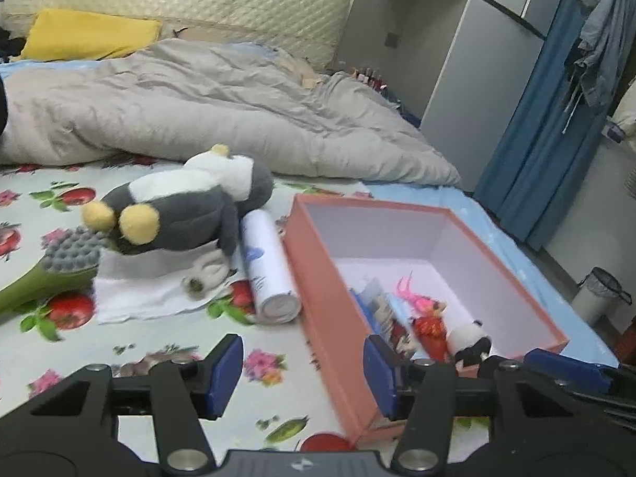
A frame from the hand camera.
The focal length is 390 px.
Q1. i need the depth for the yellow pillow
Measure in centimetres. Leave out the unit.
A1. 133.9

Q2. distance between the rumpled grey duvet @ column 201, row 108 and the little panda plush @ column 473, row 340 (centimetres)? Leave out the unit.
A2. 69.3

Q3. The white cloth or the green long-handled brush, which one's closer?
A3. green long-handled brush

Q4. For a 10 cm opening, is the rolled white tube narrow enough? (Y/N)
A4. Y

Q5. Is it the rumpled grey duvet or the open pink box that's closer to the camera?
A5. open pink box

